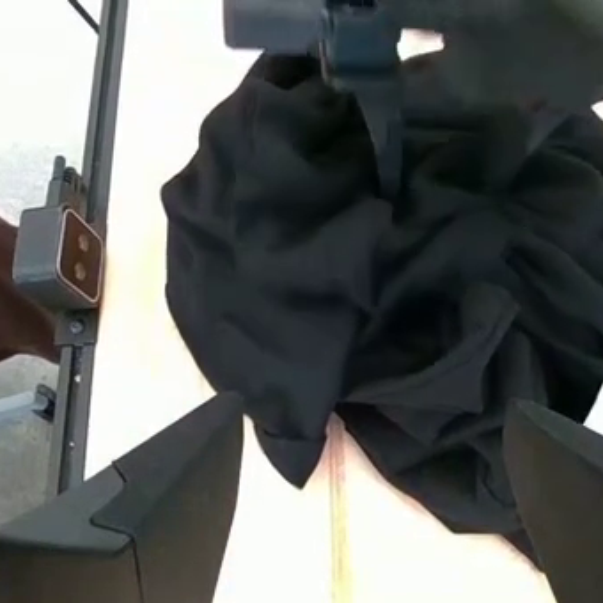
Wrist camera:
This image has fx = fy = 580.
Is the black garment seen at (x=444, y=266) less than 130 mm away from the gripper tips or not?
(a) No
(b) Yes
a
